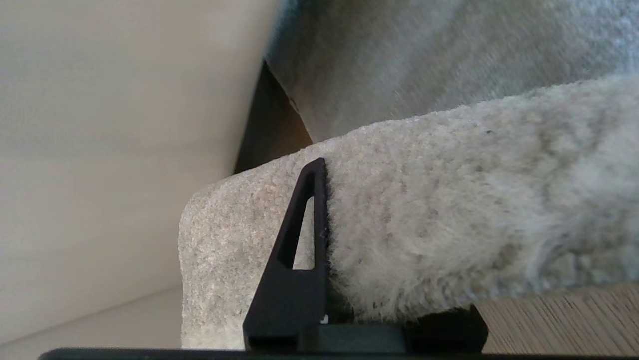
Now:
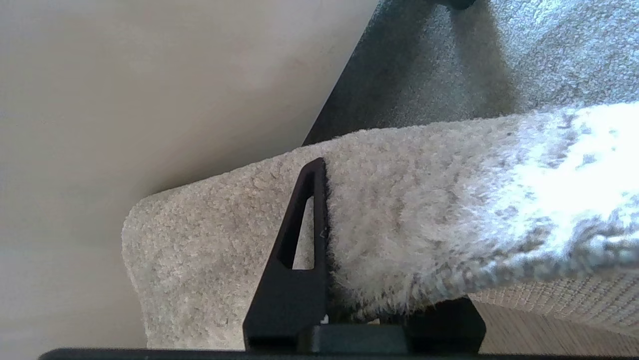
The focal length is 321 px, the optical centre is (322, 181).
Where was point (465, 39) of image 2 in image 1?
out of view
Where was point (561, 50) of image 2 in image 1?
out of view
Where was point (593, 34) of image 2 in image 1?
out of view
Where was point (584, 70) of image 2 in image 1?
out of view
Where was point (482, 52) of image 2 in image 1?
out of view
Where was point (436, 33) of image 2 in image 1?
out of view
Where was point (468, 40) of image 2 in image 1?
out of view
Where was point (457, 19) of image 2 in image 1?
out of view
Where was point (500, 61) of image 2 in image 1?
out of view
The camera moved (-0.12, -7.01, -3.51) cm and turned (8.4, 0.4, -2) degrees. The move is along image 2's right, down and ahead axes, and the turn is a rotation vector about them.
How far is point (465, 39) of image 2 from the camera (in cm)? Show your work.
In image 1: out of view, so can't triangulate
Depth ≈ 27.7 cm
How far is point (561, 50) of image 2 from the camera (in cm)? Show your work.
In image 1: out of view, so can't triangulate
Depth ≈ 23.0 cm
